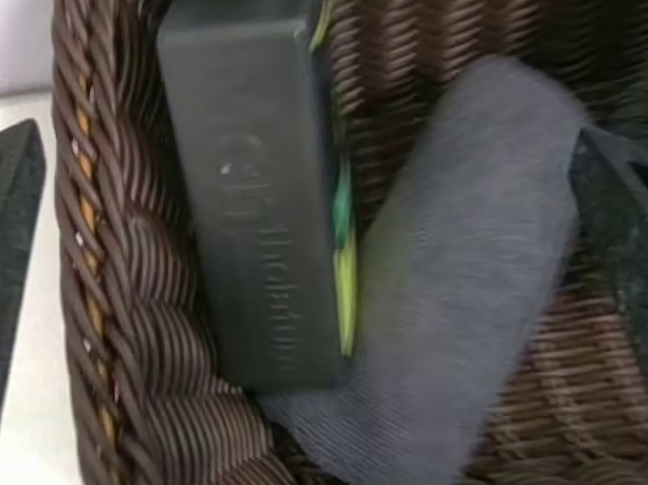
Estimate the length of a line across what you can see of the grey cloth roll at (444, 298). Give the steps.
Physical size ≈ 12.8 cm
Edges: (336, 476), (569, 94)
Apparent size = sqrt((569 - 336)^2 + (476 - 94)^2) = 447 px
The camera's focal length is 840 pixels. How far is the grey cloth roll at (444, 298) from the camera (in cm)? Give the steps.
Depth = focal length * physical size / apparent size = 840 * 12.8 / 447 = 24.1 cm
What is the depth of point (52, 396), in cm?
29.0
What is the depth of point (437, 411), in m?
0.22
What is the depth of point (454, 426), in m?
0.22
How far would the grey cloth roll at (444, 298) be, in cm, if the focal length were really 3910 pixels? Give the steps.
Depth = focal length * physical size / apparent size = 3910 * 12.8 / 447 = 112.0 cm
